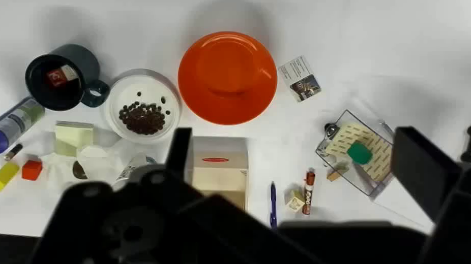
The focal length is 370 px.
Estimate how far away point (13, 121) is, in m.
0.659
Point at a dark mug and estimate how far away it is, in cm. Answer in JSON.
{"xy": [85, 63], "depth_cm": 65.6}
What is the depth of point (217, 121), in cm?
67.8
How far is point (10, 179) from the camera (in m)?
0.820
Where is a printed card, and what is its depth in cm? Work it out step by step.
Location: (300, 78)
Opposite edges: (287, 85), (312, 72)
Size in pixels = sqrt((312 - 287)^2 + (85 - 72)^2) = 28 px
Actual size ≈ 5.2 cm
Distance from the camera = focal length * actual size / size in pixels = 370 * 5.2 / 28 = 68.7 cm
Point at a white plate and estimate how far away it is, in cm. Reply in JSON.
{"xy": [126, 92], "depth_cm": 73.2}
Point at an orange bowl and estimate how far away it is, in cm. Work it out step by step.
Location: (228, 77)
Opposite edges: (177, 78), (277, 78)
Size in pixels = 277 - 177 = 100 px
Actual size ≈ 17.6 cm
Distance from the camera = focal length * actual size / size in pixels = 370 * 17.6 / 100 = 65.1 cm
